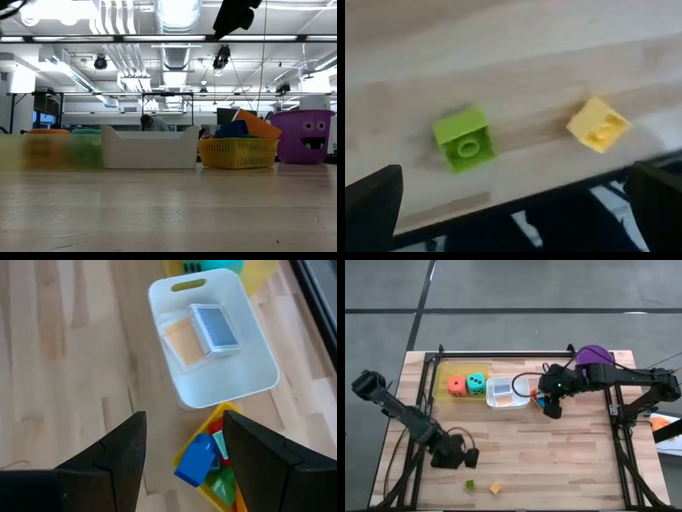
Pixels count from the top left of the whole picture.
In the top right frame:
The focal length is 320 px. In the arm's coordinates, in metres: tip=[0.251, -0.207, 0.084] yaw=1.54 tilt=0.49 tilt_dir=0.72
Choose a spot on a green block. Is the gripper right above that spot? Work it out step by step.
Green block: at (464, 140)
Where the gripper would land: (444, 48)
Offset right in the image ≈ 0.002 m
Offset up in the image ≈ -0.050 m
Image right, in the arm's axes = (cos(yaw), sin(yaw)) = (cos(1.54), sin(1.54)) = (0.031, 1.000)
Image up, in the arm's axes = (-sin(yaw), cos(yaw)) = (-1.000, 0.031)
Move = offset right × image right + offset up × image up = 0.002 × (0.031, 1.000) + (-0.050) × (-1.000, 0.031) = (0.050, 0.000) m
Target = tip + move = (0.251, -0.207) + (0.050, 0.000) = (0.301, -0.207) m
Distance to move = √(0.050² + 0.000²) = 0.050 m
Lined up (within 0.02 m)? 0.050 ≥ 0.02, so no
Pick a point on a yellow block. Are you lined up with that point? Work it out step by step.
Yellow block: at (597, 125)
Where the gripper would land: (444, 48)
Offset right in the image ≈ 0.102 m
Offset up in the image ≈ -0.069 m
Image right, in the arm's axes = (cos(yaw), sin(yaw)) = (cos(1.54), sin(1.54)) = (0.031, 1.000)
Image up, in the arm's axes = (-sin(yaw), cos(yaw)) = (-1.000, 0.031)
Move = offset right × image right + offset up × image up = 0.102 × (0.031, 1.000) + (-0.069) × (-1.000, 0.031) = (0.072, 0.100) m
Target = tip + move = (0.251, -0.207) + (0.072, 0.100) = (0.323, -0.107) m
Distance to move = √(0.072² + 0.100²) = 0.123 m
Lined up (within 0.02 m)? 0.123 ≥ 0.02, so no
